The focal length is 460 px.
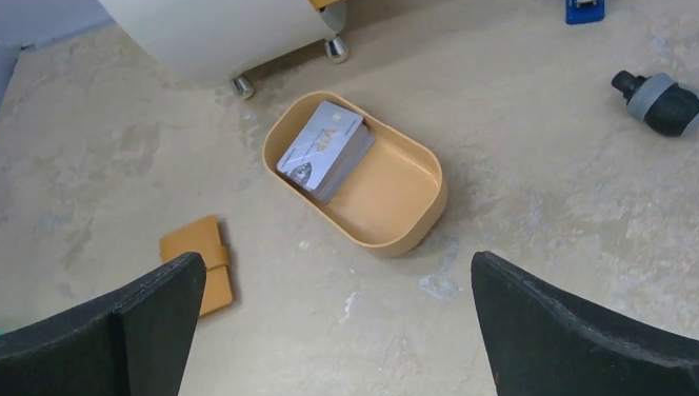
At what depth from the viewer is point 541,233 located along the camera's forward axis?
1.226 feet

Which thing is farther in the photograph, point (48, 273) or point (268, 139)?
point (48, 273)

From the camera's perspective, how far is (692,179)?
34.8 centimetres

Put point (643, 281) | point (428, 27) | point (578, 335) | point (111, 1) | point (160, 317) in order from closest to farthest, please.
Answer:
point (578, 335) < point (160, 317) < point (643, 281) < point (111, 1) < point (428, 27)

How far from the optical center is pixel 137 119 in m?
0.624

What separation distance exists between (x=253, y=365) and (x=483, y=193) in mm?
265

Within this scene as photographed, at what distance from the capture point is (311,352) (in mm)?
408

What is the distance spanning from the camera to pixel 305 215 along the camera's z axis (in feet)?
1.524

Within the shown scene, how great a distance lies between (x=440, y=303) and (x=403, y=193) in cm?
10.7

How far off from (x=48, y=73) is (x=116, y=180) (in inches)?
12.63

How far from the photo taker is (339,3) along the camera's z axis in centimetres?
46.6

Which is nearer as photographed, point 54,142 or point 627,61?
point 627,61

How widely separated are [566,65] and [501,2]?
103 mm

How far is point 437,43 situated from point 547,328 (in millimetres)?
435

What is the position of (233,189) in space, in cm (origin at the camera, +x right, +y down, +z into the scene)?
(-13.1, -1.0, 51.3)

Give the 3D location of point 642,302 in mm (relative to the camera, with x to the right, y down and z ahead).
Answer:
(212, 76, 329)

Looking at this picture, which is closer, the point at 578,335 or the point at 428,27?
the point at 578,335

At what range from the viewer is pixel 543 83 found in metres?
0.423

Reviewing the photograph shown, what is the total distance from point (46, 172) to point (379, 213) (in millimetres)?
529

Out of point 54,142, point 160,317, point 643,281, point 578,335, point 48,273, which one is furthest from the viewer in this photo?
point 54,142

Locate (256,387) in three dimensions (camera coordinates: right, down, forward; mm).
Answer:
(-86, 175, 415)

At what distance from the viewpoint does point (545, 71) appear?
1.398 feet

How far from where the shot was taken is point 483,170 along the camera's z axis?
41.2 centimetres
